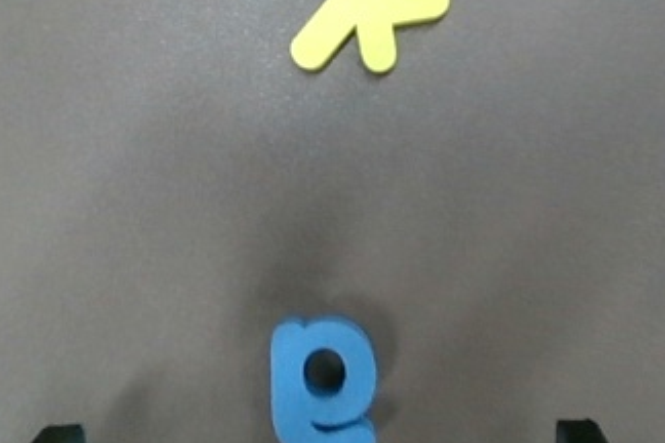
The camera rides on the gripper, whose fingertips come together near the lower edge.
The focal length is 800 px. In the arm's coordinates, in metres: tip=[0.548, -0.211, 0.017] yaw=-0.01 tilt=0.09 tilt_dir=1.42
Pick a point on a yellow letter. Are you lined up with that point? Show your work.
Yellow letter: pixel (368, 17)
Going straight down, the gripper lands at: (326, 410)
Offset right in the picture ~ 0.011 m
Offset up in the picture ~ 0.088 m
Picture right, in the arm's axes = (cos(yaw), sin(yaw)) = (cos(-0.01), sin(-0.01)) = (1.000, -0.010)
Picture up, in the arm's axes = (-sin(yaw), cos(yaw)) = (0.010, 1.000)
Move = offset right * picture right + offset up * picture up = 0.011 * (1.000, -0.010) + 0.088 * (0.010, 1.000) = (0.012, 0.088) m
New position = tip + move = (0.548, -0.211) + (0.012, 0.088) = (0.560, -0.123) m
Length of the move = sqrt(0.012**2 + 0.088**2) = 0.089 m
Lined up (within 0.02 m)? 0.089 >= 0.02, so no
